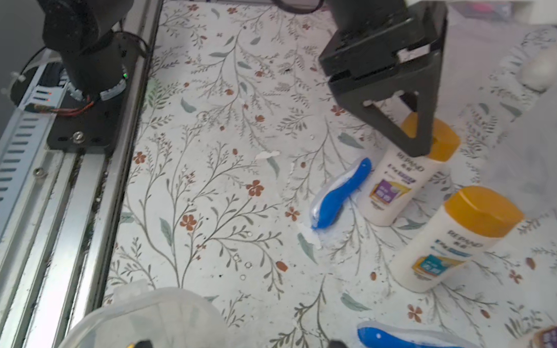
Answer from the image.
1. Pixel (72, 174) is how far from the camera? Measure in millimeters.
Approx. 336 mm.
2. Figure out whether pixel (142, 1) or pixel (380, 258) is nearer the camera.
Pixel (380, 258).
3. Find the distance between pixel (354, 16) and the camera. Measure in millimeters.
Approx. 229 mm.
